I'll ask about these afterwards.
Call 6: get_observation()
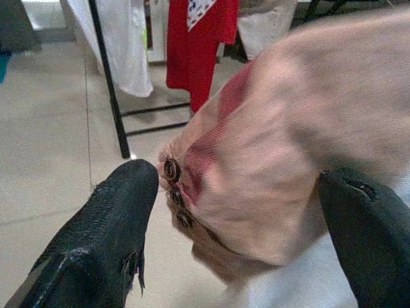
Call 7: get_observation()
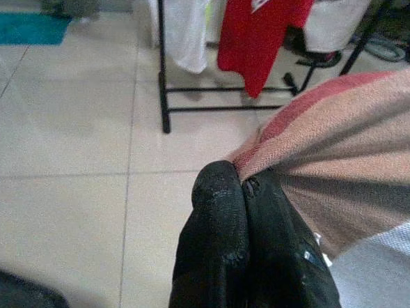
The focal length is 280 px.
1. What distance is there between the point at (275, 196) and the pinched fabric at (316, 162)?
2.9 centimeters
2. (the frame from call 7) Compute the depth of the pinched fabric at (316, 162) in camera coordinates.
9.2 centimeters
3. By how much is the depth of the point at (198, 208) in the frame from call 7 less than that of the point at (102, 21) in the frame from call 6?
83.5 centimeters
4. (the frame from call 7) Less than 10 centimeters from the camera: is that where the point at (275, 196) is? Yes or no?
yes
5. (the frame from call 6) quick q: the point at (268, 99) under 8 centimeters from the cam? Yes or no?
no
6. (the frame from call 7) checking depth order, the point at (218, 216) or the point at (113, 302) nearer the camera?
the point at (218, 216)
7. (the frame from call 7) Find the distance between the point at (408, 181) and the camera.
7.9 centimeters
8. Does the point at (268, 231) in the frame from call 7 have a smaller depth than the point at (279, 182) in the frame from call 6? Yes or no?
yes
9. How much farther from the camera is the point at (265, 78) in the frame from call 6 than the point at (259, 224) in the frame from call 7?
3.9 centimeters
